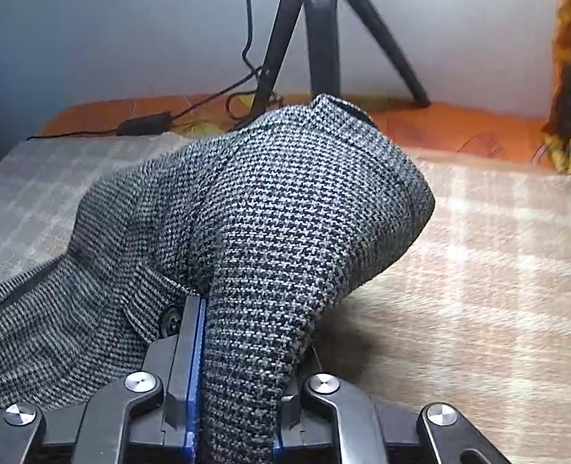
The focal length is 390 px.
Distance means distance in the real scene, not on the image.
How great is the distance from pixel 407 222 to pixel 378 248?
1.8cm

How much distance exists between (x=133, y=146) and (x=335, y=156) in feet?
1.00

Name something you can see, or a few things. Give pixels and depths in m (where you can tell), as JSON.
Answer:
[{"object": "tripod", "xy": [321, 17], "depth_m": 0.224}, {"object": "checked blanket", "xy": [537, 272], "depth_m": 0.207}, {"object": "button", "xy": [169, 318]}, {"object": "grey houndstooth pants", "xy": [257, 222], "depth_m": 0.110}]

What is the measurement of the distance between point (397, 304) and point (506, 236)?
89 mm

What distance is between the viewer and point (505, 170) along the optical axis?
26.0cm

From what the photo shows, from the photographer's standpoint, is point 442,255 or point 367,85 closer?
point 442,255

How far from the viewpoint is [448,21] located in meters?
0.27

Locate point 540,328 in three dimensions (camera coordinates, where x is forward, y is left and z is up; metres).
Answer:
(0.186, -0.148, -0.057)

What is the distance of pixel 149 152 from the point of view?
1.157ft

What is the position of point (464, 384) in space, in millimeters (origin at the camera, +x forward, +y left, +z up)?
(179, -96, -79)

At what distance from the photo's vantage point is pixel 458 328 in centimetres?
19.9

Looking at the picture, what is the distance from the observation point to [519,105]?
298mm

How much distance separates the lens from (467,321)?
20.0cm

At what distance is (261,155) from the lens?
5.08 inches

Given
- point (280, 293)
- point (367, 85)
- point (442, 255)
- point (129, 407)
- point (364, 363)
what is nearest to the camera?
point (129, 407)

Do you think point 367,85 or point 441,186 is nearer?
point 441,186

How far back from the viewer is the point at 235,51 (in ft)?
1.18

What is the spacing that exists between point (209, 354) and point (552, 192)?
268mm
